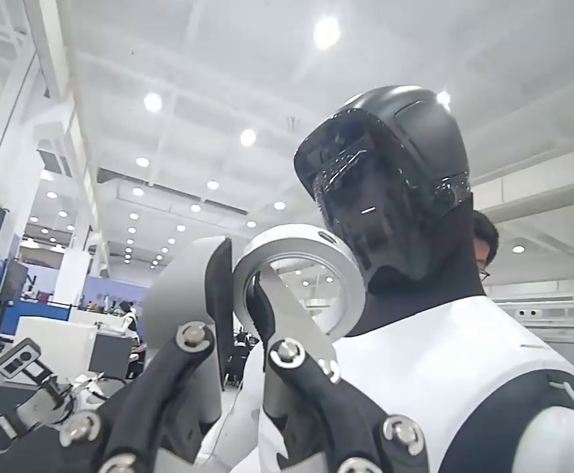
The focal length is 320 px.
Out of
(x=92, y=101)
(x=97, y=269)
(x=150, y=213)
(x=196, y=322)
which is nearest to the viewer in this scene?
(x=196, y=322)

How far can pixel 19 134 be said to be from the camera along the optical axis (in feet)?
15.691

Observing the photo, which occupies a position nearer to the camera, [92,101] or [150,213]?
[92,101]

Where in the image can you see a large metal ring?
(352, 288)

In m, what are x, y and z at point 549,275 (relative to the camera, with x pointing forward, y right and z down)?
(7.183, 5.503, 0.817)

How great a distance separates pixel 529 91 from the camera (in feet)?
15.437

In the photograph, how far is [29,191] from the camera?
5058mm

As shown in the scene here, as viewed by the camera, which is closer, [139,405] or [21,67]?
[139,405]

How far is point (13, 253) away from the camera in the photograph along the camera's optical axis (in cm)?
489.2

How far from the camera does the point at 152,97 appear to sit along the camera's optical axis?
511.8cm

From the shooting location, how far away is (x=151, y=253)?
25.604 ft

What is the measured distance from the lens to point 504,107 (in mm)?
4963

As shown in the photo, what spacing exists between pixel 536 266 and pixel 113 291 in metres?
9.388

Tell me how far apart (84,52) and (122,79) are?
0.607 meters

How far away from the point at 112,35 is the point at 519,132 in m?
6.051

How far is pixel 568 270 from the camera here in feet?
22.688

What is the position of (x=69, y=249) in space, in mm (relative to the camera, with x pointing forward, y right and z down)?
(6582, -4901, 246)

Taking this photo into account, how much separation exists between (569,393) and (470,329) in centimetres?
8.0
